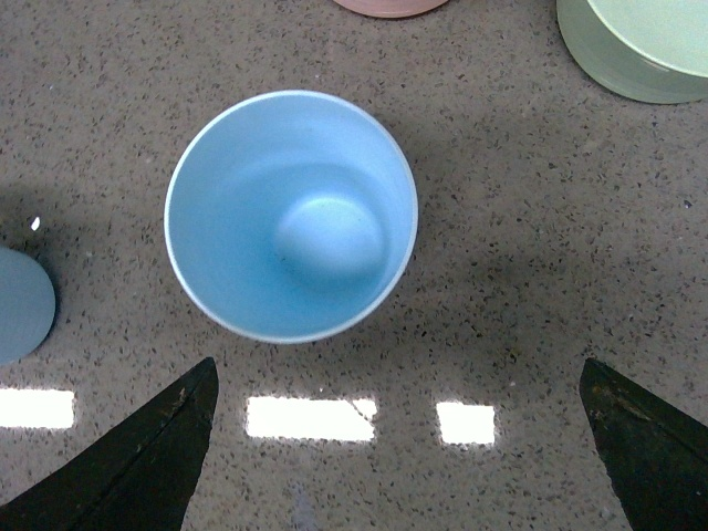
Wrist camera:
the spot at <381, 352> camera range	206 millimetres
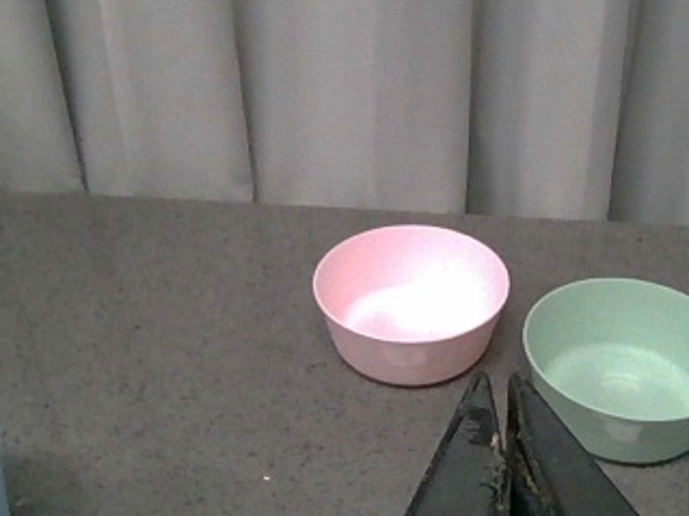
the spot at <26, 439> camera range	498 millimetres
